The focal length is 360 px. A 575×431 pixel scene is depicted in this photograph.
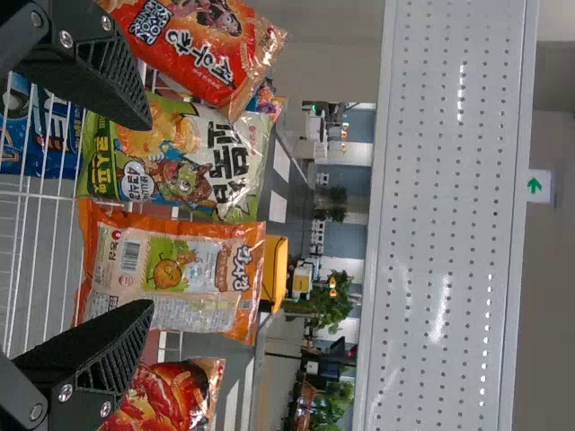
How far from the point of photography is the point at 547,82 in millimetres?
1792

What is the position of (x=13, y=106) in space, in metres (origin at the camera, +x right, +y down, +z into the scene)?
(-0.327, -0.126, 0.411)

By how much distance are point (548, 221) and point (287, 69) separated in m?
1.831

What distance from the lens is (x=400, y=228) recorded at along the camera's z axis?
0.458 metres

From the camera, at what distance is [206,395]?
44.9 centimetres

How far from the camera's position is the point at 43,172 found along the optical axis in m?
0.438

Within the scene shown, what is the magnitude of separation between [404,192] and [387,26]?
8.79 inches

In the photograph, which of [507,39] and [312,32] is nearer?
[507,39]

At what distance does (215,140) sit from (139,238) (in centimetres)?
15.1

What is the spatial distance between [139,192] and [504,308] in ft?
1.513

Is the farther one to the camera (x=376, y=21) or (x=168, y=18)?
(x=376, y=21)

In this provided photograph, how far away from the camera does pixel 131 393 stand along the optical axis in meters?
0.413

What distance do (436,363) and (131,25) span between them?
0.541 m

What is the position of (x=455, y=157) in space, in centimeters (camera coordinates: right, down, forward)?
(21.1, -7.2, 45.2)

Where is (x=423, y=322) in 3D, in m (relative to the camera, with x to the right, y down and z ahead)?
(0.165, 0.137, 0.441)

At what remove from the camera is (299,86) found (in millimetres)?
2202

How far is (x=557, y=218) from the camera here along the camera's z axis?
2.137 m

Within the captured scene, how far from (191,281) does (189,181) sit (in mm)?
123

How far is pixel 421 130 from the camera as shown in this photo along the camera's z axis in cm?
46.0

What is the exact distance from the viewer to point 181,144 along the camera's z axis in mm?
431

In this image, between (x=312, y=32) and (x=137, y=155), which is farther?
(x=312, y=32)
